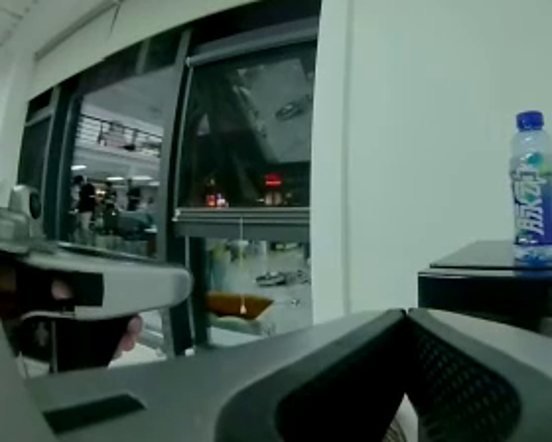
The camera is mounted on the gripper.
Question: what depth is point (310, 56) at
Answer: About 117 cm from the camera.

Question: What's the range from the camera to point (351, 141)?
Answer: Point (351, 141) sits about 79 cm away.

Question: How far does the camera sit from point (273, 154)?
Answer: About 129 cm from the camera.

Question: Taking depth into account, what's the distance between point (251, 123) and point (351, 141)?
Answer: roughly 69 cm

Question: Estimate depth: point (231, 308).
Answer: It's roughly 165 cm from the lens.

